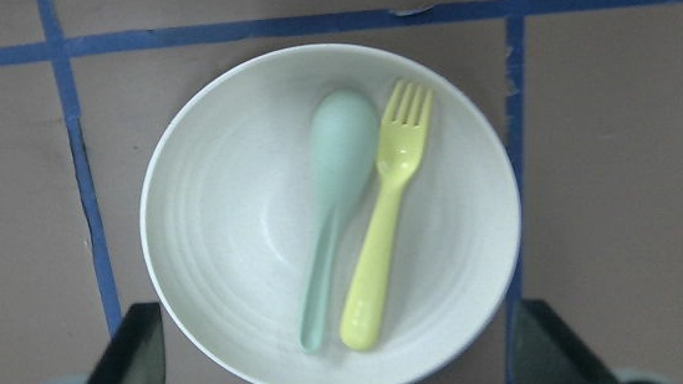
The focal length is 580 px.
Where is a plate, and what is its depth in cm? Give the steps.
Pixel: (229, 236)
Endpoints: (141, 221), (520, 221)
Apparent span = 520 - 141 = 379 px
Physical span: about 19.9 cm
Distance = focal length * physical span / apparent span = 580 * 19.9 / 379 = 30.5 cm
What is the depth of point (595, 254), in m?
0.338
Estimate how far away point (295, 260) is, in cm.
34.3
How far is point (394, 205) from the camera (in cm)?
31.6
